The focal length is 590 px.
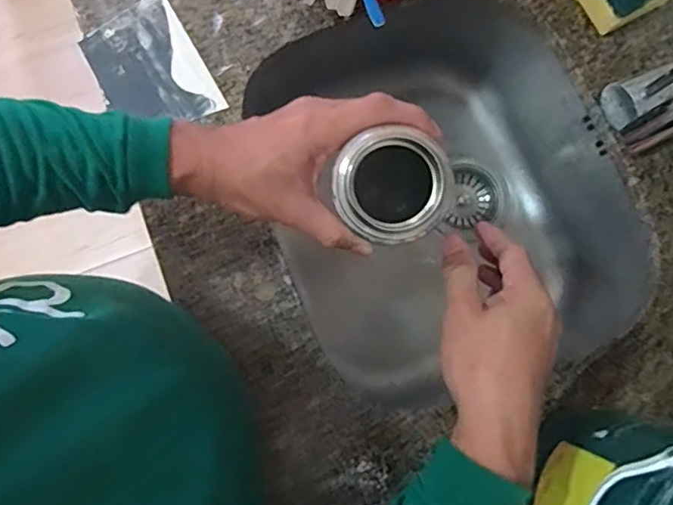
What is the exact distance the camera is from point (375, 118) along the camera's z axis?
1.229 ft

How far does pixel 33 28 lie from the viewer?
1476 mm

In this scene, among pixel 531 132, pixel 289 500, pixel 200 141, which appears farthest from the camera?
pixel 531 132

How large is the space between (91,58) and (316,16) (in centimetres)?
22.8

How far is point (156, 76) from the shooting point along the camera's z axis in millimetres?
553

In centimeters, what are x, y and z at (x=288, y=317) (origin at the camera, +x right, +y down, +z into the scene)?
(-4.4, 5.8, 53.5)

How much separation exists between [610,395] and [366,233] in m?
0.31

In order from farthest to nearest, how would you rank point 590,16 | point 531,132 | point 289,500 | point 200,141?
point 531,132 → point 590,16 → point 289,500 → point 200,141

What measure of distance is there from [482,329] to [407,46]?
0.48 meters

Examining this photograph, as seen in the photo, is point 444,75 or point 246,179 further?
point 444,75

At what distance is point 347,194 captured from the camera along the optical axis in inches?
14.20

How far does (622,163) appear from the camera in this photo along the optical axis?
58.3 cm

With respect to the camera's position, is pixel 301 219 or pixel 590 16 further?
pixel 590 16

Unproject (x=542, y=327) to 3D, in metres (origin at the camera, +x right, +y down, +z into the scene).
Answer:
(0.135, 0.048, 0.405)

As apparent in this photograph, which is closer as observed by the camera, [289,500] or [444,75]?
[289,500]

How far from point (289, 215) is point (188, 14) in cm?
29.7

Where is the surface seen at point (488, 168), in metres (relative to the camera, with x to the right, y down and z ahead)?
(0.201, -0.113, 0.794)

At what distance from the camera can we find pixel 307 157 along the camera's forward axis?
1.256ft

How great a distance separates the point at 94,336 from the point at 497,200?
1.974 ft

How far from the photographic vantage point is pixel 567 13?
1.951ft

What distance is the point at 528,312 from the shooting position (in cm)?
40.3

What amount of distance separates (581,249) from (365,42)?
0.38 metres

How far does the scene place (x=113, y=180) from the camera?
36.6 cm
